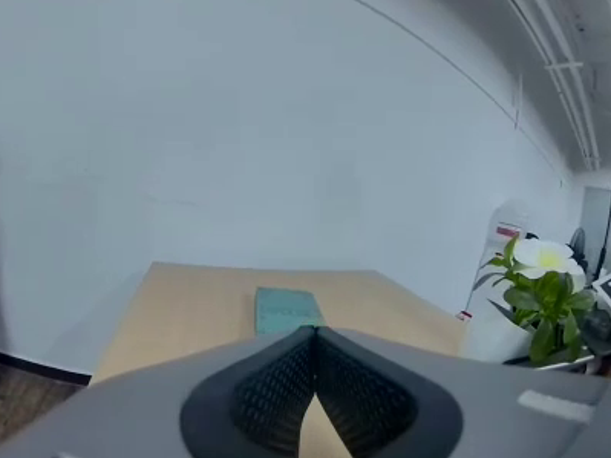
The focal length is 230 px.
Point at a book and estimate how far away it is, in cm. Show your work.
Position in the image: (285, 310)
Opposite edges: (254, 310), (319, 310)
Span in the image = 319 - 254 = 65 px
Real span ~ 16.6 cm
Distance from the camera = focal length * real span / span in the image = 230 * 16.6 / 65 = 58.7 cm
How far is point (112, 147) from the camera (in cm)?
65.1
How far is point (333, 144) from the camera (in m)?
0.97
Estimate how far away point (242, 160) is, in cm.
84.0
